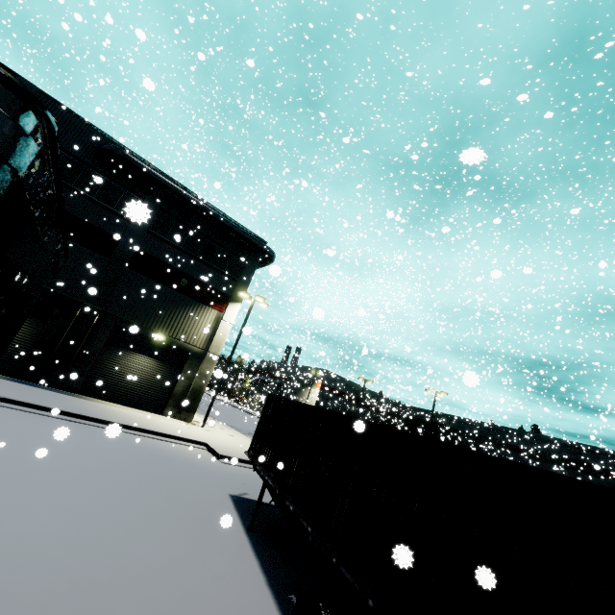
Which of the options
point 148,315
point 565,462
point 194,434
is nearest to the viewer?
point 194,434

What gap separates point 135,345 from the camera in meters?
20.0

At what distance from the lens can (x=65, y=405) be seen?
14180mm

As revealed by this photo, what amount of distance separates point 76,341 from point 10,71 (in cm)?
1518

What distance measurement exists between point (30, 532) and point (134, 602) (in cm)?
240

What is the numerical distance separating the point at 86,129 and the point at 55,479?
20.2m

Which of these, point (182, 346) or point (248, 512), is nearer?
point (248, 512)

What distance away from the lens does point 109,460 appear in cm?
998

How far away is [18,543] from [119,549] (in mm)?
1561

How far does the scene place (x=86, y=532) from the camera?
5.92 meters

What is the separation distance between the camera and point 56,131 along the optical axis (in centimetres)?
111

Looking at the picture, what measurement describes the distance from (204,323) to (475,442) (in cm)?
4415

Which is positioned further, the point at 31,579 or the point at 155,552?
the point at 155,552

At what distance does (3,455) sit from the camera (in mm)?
7848

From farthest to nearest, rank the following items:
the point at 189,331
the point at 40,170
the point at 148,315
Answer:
the point at 189,331, the point at 148,315, the point at 40,170

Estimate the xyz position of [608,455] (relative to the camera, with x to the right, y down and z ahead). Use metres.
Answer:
(38.30, 18.75, 39.09)

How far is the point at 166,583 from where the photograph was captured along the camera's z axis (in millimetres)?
5281

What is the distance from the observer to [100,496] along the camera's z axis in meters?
7.50

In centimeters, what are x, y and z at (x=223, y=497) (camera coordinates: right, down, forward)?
(-280, 632, 1024)

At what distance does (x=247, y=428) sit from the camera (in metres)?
32.2

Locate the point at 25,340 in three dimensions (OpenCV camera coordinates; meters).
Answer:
(-15.41, 1.81, 16.80)

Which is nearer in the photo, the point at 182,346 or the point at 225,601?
the point at 225,601

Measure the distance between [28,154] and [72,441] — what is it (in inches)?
511
